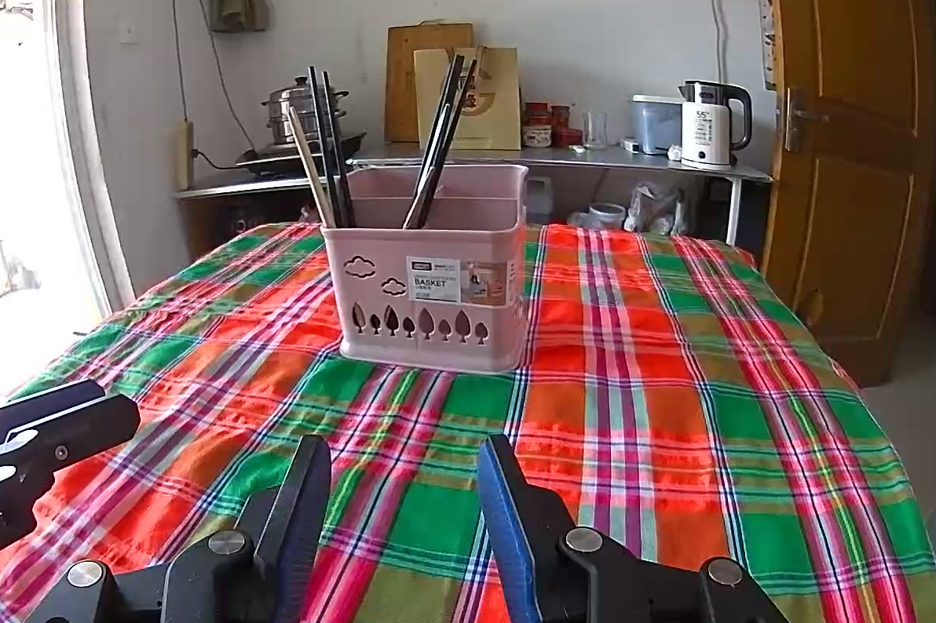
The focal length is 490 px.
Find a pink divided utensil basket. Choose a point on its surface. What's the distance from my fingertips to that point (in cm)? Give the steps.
Where the fingertips would meet: at (403, 461), depth ≈ 12.9 cm
Pink divided utensil basket: at (436, 295), depth ≈ 34.6 cm
Forward = object depth − fingertip depth = 34.6 − 12.9 = 21.7 cm
Right of the fingertips ≈ 2.5 cm
Down from the fingertips ≈ -6.0 cm
Total distance = √(forward² + right² + down²) = √(21.7² + 2.5² + (-6.0)²) = 22.7 cm
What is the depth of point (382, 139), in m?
1.69
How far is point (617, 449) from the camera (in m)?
0.27
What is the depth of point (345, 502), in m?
0.26
